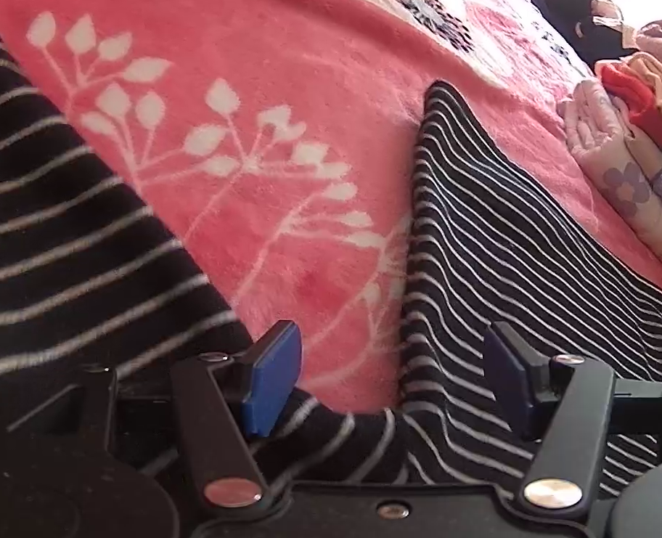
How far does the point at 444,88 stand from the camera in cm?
28.7

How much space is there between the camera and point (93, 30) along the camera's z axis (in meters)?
0.178

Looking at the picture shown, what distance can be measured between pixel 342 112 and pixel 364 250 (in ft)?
0.251

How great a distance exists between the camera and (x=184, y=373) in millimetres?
96

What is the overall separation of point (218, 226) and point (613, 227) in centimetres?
37.2

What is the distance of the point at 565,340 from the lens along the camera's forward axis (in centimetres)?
26.2

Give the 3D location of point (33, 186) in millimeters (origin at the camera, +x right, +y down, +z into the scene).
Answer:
(-83, -20, 132)

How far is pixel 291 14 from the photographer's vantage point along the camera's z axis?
0.265 meters

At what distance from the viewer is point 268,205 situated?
196mm

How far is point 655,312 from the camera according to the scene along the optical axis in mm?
354

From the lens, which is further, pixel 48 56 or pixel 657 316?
pixel 657 316

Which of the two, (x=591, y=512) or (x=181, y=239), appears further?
(x=181, y=239)

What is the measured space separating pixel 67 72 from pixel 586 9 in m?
1.079

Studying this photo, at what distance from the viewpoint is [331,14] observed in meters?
0.290

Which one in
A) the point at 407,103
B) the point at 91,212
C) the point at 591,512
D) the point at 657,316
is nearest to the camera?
the point at 591,512

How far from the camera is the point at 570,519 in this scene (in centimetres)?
5.7

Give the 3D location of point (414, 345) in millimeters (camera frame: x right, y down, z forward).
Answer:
(29, 27, 188)

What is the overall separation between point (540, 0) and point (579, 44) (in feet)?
0.519

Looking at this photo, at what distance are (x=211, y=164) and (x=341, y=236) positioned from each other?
5.9 cm

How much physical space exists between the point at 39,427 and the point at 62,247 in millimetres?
65

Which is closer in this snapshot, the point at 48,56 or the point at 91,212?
the point at 91,212

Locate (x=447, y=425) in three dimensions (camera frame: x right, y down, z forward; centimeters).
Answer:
(3.9, 5.5, 18.0)

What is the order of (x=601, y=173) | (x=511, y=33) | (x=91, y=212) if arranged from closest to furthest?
(x=91, y=212), (x=601, y=173), (x=511, y=33)
